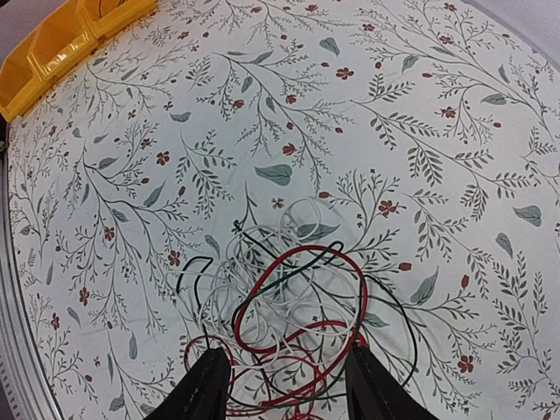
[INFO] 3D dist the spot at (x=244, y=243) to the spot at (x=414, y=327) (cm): 15
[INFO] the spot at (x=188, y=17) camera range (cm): 36
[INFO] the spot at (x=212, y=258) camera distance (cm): 24
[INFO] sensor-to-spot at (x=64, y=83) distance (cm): 40
